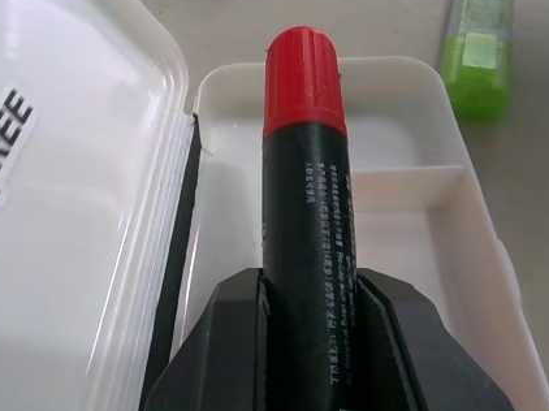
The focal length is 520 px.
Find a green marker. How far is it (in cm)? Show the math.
Position in the image: (479, 27)
Edges: (445, 37), (510, 40)
Apparent size = sqrt((510 - 445)**2 + (40 - 37)**2) = 65 px
Real size ~ 2.4 cm
Distance = focal length * real size / apparent size = 520 * 2.4 / 65 = 19.2 cm
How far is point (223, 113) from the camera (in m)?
0.188
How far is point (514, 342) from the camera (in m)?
0.125
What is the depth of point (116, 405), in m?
0.109
